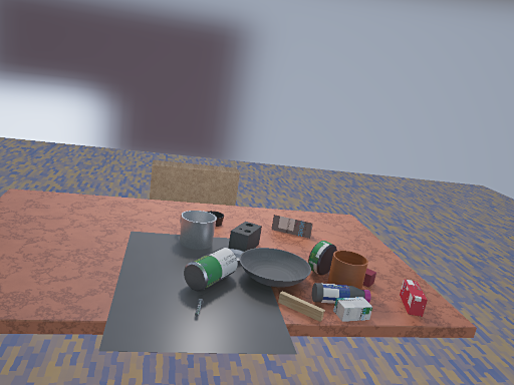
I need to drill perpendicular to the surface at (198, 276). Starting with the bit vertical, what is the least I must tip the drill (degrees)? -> 89
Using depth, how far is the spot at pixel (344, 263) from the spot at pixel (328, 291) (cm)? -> 8.2
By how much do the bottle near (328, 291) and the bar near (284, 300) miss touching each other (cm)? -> 4.0
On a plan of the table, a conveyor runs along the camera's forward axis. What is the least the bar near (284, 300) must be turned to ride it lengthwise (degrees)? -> 60
